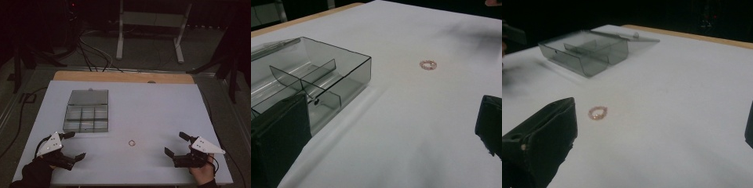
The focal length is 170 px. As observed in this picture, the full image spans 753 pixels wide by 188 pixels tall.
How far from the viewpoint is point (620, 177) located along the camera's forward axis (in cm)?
16.8

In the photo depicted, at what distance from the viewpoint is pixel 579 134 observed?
0.224m

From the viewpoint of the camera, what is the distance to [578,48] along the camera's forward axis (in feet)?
1.404

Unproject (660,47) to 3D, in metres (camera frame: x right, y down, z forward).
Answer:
(0.086, -0.119, 0.435)

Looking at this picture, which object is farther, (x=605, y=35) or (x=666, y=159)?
(x=605, y=35)

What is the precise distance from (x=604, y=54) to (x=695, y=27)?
153.6cm

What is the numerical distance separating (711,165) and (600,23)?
711mm

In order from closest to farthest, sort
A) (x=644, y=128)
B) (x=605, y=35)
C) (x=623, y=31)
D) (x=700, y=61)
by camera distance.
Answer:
(x=644, y=128) → (x=700, y=61) → (x=605, y=35) → (x=623, y=31)

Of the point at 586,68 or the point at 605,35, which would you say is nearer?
the point at 586,68

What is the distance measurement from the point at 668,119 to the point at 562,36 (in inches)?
14.88

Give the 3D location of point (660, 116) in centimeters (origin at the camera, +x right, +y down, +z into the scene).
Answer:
(4.4, 3.0, 22.9)

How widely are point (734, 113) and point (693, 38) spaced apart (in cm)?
32.8

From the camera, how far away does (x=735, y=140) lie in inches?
7.09

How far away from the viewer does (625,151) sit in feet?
0.629

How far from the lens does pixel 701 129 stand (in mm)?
201

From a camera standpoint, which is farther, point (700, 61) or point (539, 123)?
point (700, 61)

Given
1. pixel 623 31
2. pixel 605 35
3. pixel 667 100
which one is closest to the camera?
pixel 667 100

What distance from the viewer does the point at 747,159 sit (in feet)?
0.525

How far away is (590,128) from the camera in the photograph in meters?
0.230

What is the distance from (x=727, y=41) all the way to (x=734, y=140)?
0.377 meters

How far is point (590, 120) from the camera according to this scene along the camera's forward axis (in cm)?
24.2

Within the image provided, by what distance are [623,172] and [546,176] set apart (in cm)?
11.9

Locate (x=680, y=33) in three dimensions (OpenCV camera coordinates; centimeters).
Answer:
(17.7, -20.2, 55.9)
